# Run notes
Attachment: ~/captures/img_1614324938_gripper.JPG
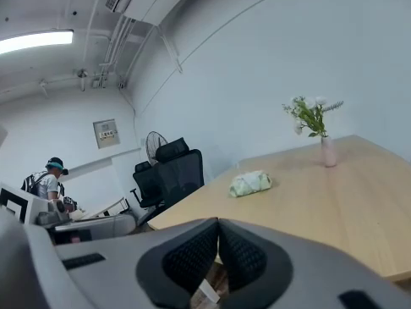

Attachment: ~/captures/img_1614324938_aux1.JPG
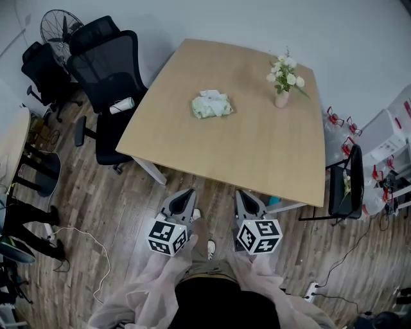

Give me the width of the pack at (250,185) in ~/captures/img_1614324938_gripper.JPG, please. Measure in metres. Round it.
0.08m
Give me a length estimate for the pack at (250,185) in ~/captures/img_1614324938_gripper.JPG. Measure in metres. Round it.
0.16m
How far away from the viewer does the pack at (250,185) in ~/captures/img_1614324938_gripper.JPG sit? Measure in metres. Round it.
0.47m
